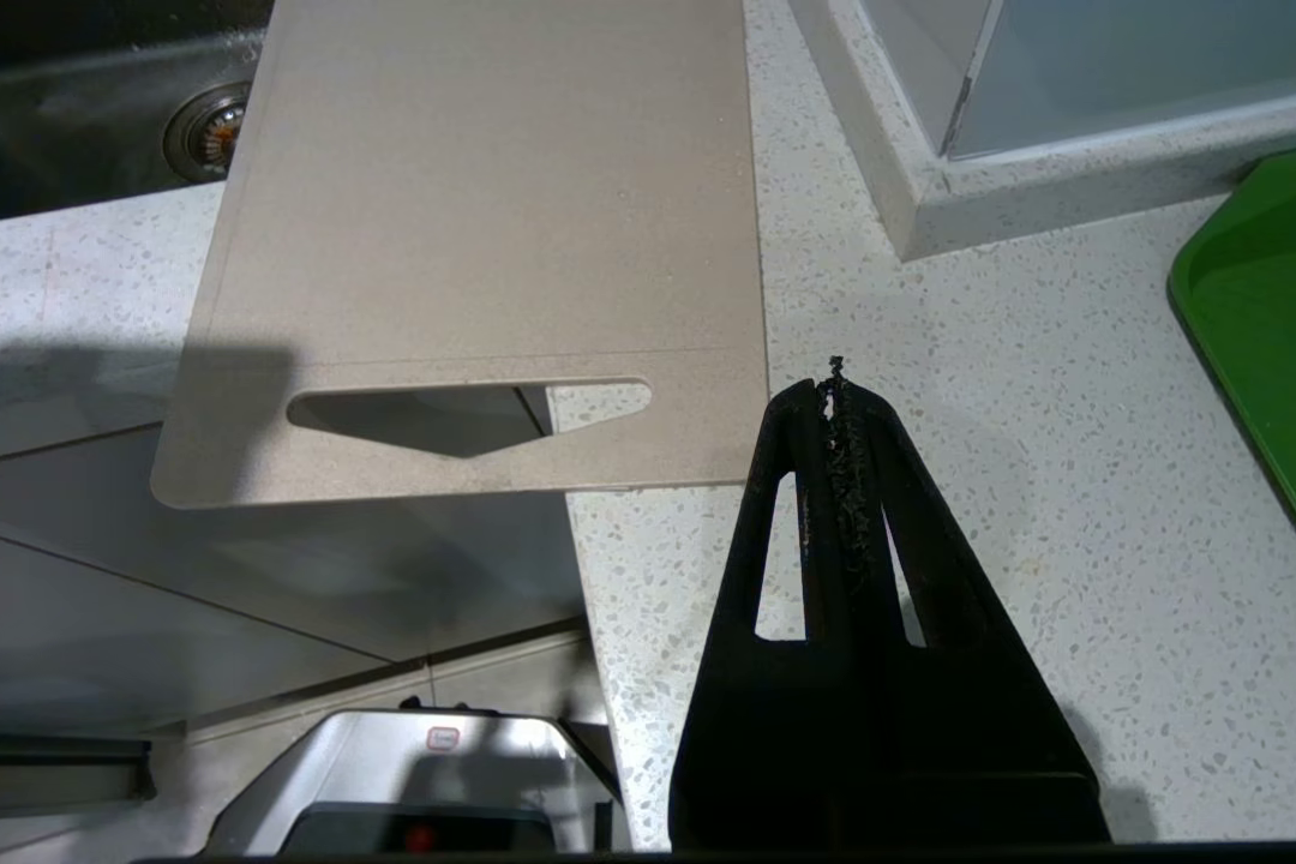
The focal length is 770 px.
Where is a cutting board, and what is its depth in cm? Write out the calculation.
Location: (487, 232)
Endpoints: (209, 253), (757, 253)
Size in pixels = 757 - 209 = 548 px
Physical size ≈ 25.0 cm
Depth = focal length * physical size / size in pixels = 770 * 25.0 / 548 = 35.1 cm
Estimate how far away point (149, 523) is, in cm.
46.8
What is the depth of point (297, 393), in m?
0.320
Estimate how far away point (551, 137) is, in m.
0.374
